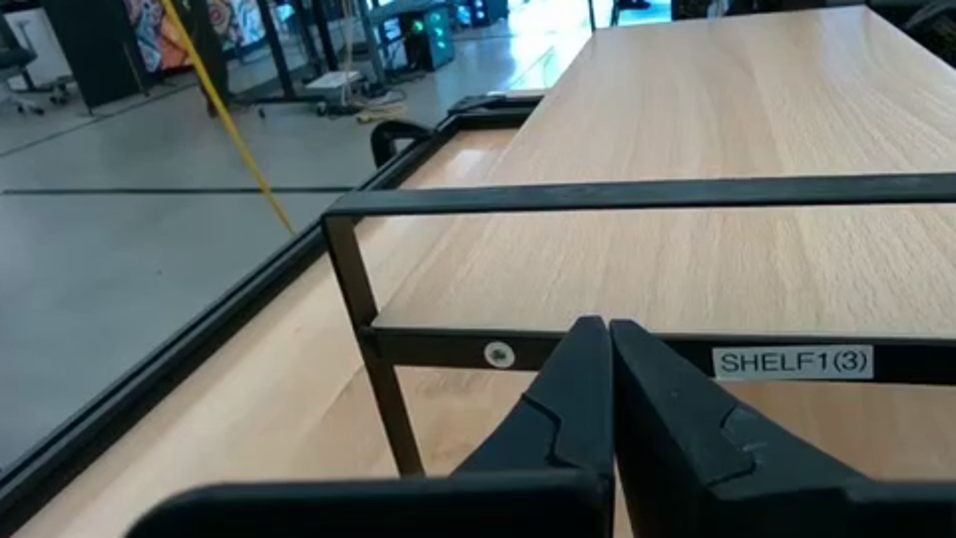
[request] Figure out the distance from the fingertips to the black metal bar at pixel x=337, y=228.
[reply] The black metal bar at pixel x=337, y=228 lies roughly 3.1 inches from the fingertips.
